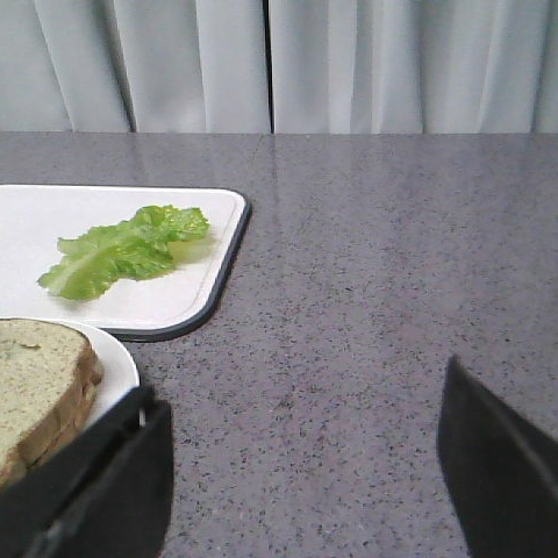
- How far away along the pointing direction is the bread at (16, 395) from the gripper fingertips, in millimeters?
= 181
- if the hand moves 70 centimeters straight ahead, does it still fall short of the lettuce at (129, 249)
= no
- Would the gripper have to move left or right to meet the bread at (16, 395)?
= left
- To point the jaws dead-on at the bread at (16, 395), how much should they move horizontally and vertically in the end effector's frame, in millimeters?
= 159 left, 113 down
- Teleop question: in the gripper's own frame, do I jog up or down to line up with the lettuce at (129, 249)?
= down
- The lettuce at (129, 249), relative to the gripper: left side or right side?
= left
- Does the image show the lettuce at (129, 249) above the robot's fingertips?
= yes
